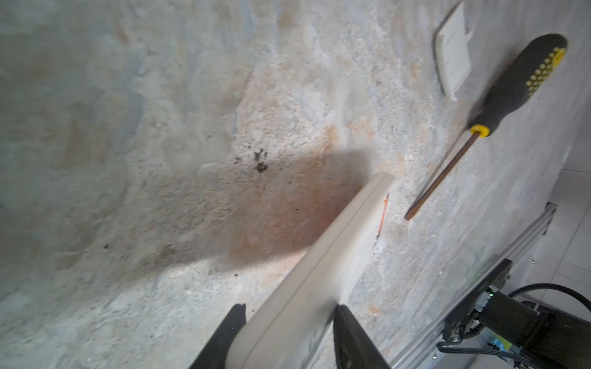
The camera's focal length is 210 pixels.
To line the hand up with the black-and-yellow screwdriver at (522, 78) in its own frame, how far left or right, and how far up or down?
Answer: It's 8.0 in to the right and 3.6 in up in the gripper's frame.
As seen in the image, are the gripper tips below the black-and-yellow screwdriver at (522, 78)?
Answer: Yes.
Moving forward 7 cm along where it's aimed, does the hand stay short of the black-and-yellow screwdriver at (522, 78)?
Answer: Yes
